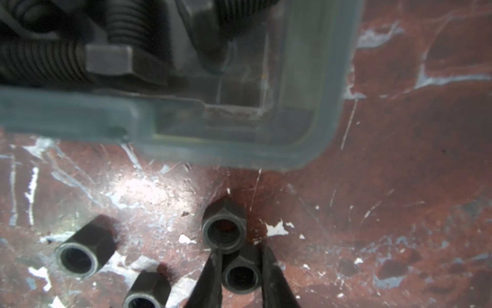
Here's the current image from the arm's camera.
1. Suppose the camera were aimed squarely at the dark hex nut at (224,215). Which way, left or right, should it pan to center the black hex nut at (84,252)?
left
2. Numbering the items starting from the image's right edge, which gets number 1, the black hex nut at (84,252) or the dark hex nut at (224,215)?
the dark hex nut
